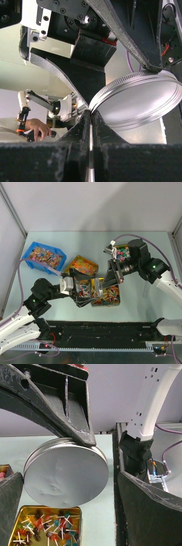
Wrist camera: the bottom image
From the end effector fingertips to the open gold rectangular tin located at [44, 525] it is 35 cm.
